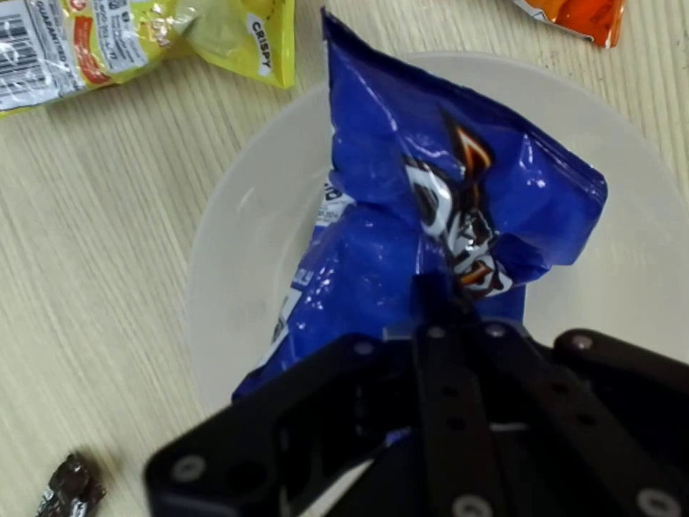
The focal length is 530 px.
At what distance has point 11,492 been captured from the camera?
327 mm

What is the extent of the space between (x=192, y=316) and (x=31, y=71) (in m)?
0.138

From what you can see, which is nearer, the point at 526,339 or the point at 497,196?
the point at 526,339

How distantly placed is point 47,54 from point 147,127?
0.054 metres

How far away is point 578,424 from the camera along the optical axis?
8.8 centimetres

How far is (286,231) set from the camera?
0.284 meters

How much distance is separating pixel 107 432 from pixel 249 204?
0.166 metres

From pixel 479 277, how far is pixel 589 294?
149 mm

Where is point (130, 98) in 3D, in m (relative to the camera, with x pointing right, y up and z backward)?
(-0.110, 0.082, -0.268)

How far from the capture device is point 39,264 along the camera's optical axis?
29.1 centimetres

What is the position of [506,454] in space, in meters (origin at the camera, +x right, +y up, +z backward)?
(0.027, -0.033, -0.090)

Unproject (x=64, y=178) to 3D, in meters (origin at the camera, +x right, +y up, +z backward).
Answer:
(-0.149, 0.043, -0.279)

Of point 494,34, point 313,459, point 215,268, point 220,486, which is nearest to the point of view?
point 220,486

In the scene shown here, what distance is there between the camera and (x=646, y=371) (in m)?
0.110

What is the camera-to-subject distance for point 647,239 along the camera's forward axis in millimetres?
263

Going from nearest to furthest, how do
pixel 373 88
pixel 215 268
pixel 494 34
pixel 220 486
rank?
pixel 220 486, pixel 373 88, pixel 494 34, pixel 215 268

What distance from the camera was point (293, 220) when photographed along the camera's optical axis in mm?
283

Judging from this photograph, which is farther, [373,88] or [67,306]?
[67,306]

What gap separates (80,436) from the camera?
31.6 cm

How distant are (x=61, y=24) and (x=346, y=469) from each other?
0.226 m

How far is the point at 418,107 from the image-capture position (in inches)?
5.80

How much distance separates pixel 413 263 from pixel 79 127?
20.7cm

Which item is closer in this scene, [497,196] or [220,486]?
[220,486]
